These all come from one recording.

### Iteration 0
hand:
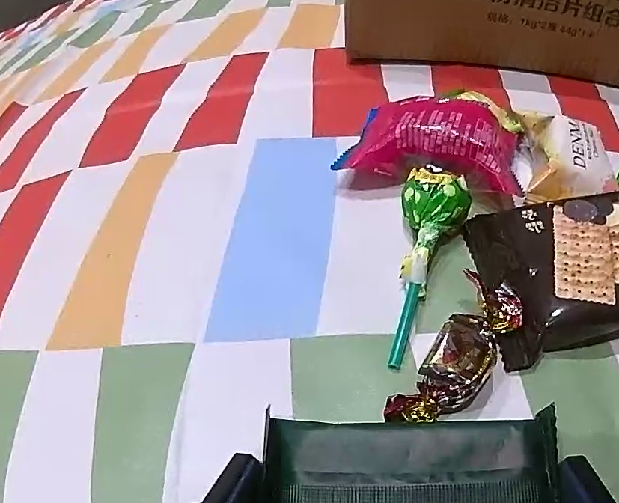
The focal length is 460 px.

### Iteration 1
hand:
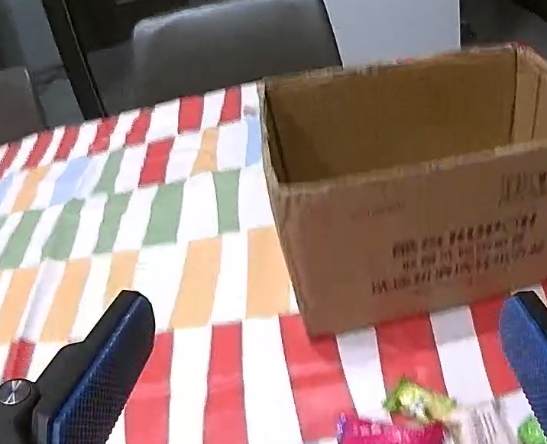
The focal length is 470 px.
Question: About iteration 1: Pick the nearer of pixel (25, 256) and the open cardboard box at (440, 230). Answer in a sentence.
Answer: Of the two, pixel (25, 256) and the open cardboard box at (440, 230), the one nearest the camera is the open cardboard box at (440, 230).


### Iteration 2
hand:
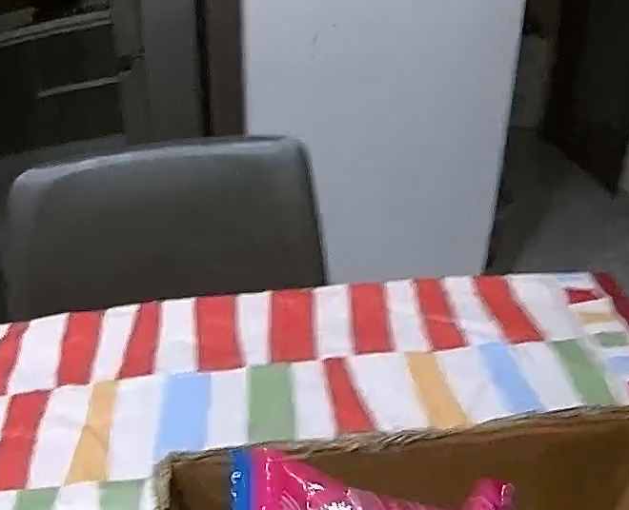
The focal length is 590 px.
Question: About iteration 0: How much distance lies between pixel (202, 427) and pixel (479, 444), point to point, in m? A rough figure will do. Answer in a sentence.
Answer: Measured in 3D, the distance from pixel (202, 427) to pixel (479, 444) is 0.08 m.

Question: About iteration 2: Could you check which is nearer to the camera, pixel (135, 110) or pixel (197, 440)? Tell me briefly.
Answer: Depth-wise, of pixel (135, 110) and pixel (197, 440), the nearer is pixel (197, 440).

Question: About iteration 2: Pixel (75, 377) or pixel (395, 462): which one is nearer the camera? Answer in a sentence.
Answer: Of pixel (75, 377) and pixel (395, 462), the one in front from the camera's view is pixel (395, 462).

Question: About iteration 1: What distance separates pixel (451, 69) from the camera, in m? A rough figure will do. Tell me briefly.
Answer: Pixel (451, 69) lies at roughly 0.36 m from the camera.

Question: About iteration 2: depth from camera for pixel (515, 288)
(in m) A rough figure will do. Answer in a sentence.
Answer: From where the picture was taken, pixel (515, 288) is about 0.58 m away.

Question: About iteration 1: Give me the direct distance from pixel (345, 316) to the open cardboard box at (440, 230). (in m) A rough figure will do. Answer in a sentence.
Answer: In the real scene, pixel (345, 316) and the open cardboard box at (440, 230) are separated by 0.10 m, point to point.

